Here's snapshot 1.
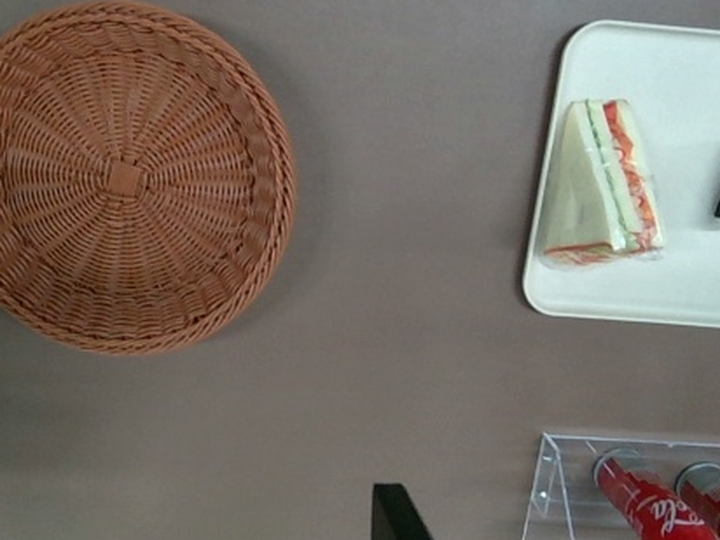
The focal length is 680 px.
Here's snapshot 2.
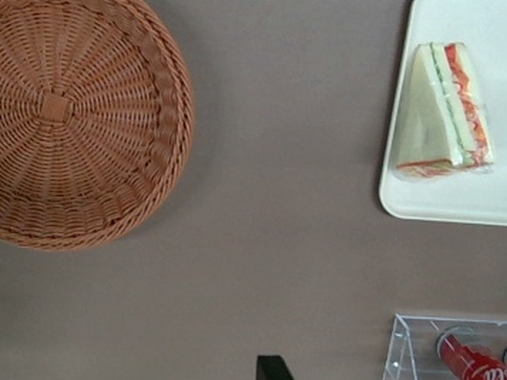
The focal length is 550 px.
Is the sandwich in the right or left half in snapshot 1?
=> Right.
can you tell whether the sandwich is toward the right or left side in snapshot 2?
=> Right.
